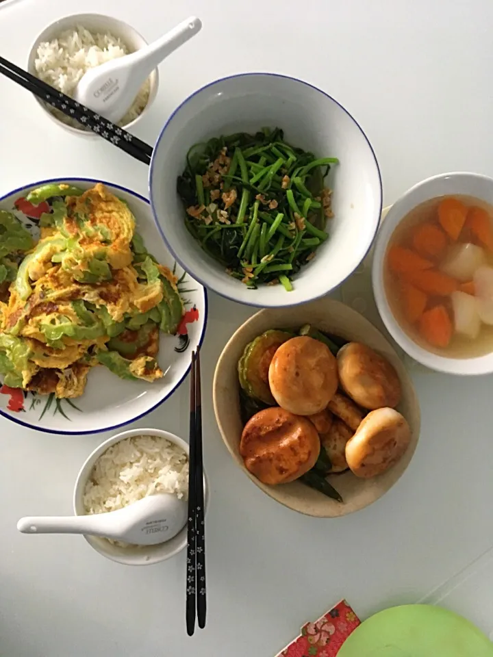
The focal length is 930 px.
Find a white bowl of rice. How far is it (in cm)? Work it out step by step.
Location: (132, 484)
Opposite edges: (117, 560), (146, 429)
Size in the image = sqrt((146 - 117)^2 + (560 - 429)^2) = 134 px
Real size: about 11.4 cm
Distance from the camera = focal length * real size / size in the image = 930 * 11.4 / 134 = 79.1 cm
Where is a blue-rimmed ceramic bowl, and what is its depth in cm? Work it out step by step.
Location: (301, 131)
Opposite edges: (182, 104), (365, 254)
Size in the image = sqrt((365 - 182)^2 + (254 - 104)^2) = 237 px
Real size: about 18.9 cm
Distance from the camera = focal length * real size / size in the image = 930 * 18.9 / 237 = 74.2 cm
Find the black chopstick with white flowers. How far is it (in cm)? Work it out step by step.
Location: (196, 509)
Opposite edges: (192, 632), (196, 351)
Size in the image = sqrt((196 - 192)^2 + (632 - 351)^2) = 281 px
Real size: about 22.8 cm
Distance from the camera = focal length * real size / size in the image = 930 * 22.8 / 281 = 75.5 cm
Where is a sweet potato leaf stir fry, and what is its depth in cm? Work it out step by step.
Location: (257, 204)
Opposite edges: (206, 143), (305, 263)
Size in the image = sqrt((305 - 206)^2 + (263 - 143)^2) = 156 px
Real size: about 12.8 cm
Distance from the camera = focal length * real size / size in the image = 930 * 12.8 / 156 = 76.3 cm
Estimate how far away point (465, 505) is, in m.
0.84
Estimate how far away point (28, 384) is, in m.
0.78
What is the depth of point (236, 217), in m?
0.77
